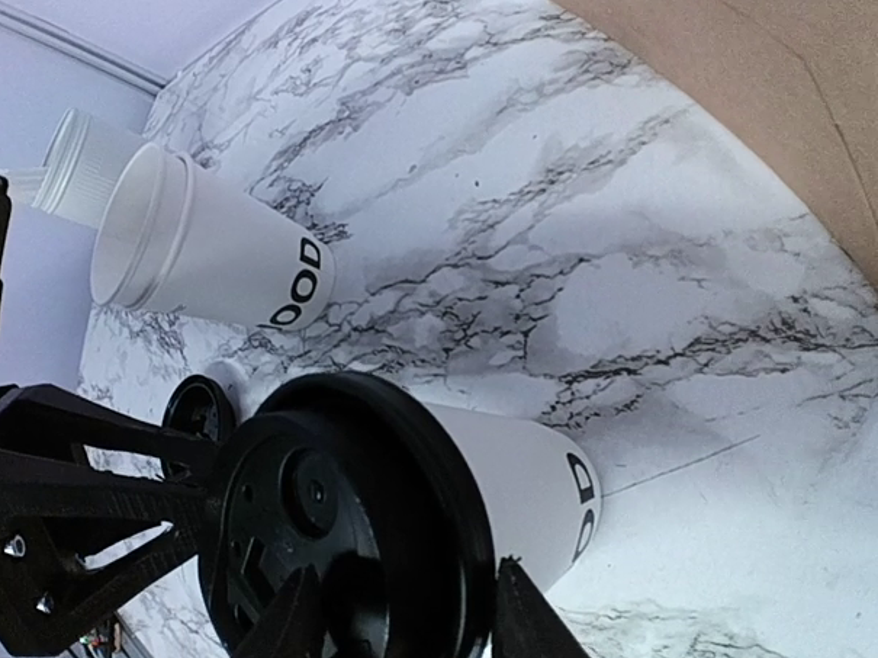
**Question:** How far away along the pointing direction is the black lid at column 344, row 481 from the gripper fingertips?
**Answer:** The black lid at column 344, row 481: 10 mm.

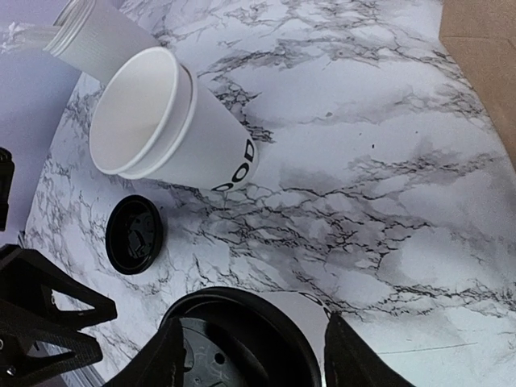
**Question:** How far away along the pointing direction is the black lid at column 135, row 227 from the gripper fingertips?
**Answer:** The black lid at column 135, row 227: 200 mm.

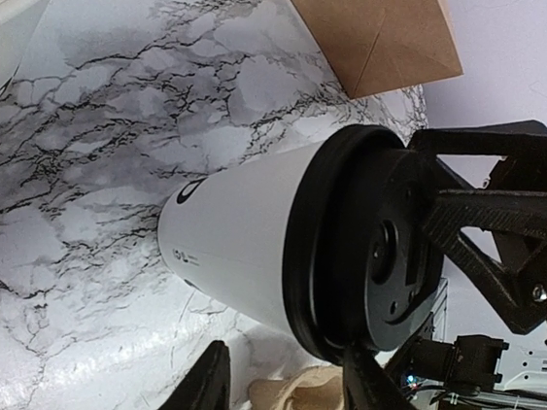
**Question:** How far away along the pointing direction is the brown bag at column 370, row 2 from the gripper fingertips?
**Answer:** The brown bag at column 370, row 2: 215 mm.

